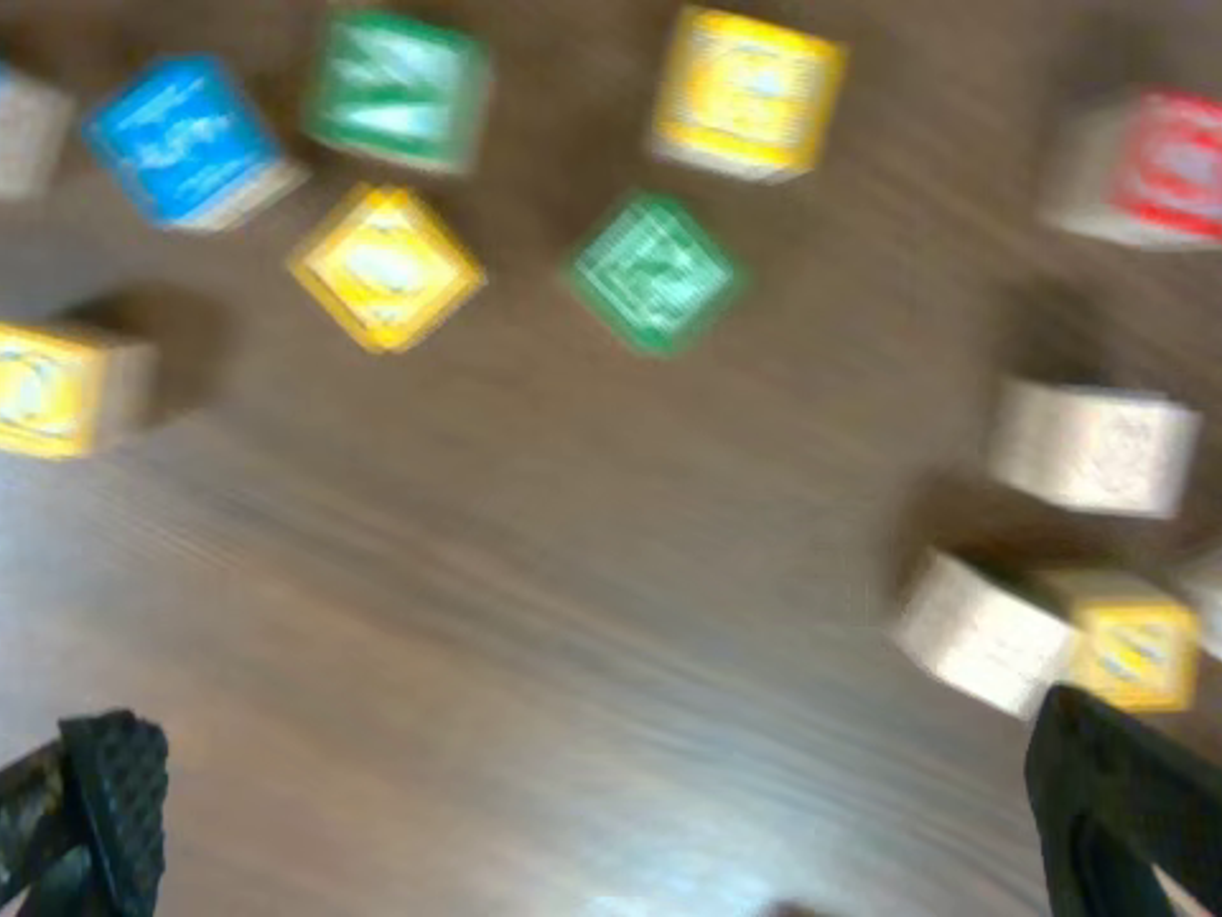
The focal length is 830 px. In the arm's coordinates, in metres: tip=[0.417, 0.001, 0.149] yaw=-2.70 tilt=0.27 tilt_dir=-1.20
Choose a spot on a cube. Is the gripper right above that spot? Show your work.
Cube: pixel (1167, 156)
Where the gripper would land: (556, 474)
Gap right in the picture ≈ 0.151 m
Gap up in the picture ≈ 0.089 m
Picture right, in the arm's axes = (cos(yaw), sin(yaw)) = (cos(-2.70), sin(-2.70)) = (-0.904, -0.427)
Picture up, in the arm's axes = (-sin(yaw), cos(yaw)) = (0.427, -0.904)
Move = gap right × picture right + gap up × picture up = 0.151 × (-0.904, -0.427) + 0.089 × (0.427, -0.904) = (-0.099, -0.145) m
Goal = tip + move = (0.417, 0.001) + (-0.099, -0.145) = (0.318, -0.144) m
Distance to move = √((-0.099)² + (-0.145)²) = 0.176 m
Lined up (within 0.02 m)? 0.176 ≥ 0.02, so no
